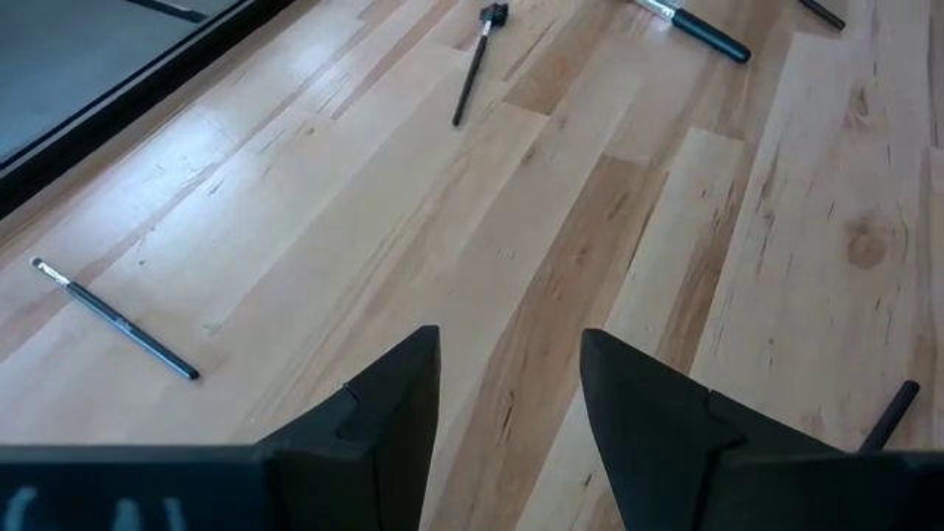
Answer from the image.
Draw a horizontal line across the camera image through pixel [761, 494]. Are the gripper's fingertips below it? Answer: no
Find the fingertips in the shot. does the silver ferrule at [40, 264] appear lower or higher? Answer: higher
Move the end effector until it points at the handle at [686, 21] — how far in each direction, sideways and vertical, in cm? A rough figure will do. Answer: right 15; up 11
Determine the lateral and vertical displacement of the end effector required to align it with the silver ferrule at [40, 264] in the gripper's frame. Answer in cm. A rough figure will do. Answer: left 26; down 4
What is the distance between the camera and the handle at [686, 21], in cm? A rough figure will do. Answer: 37
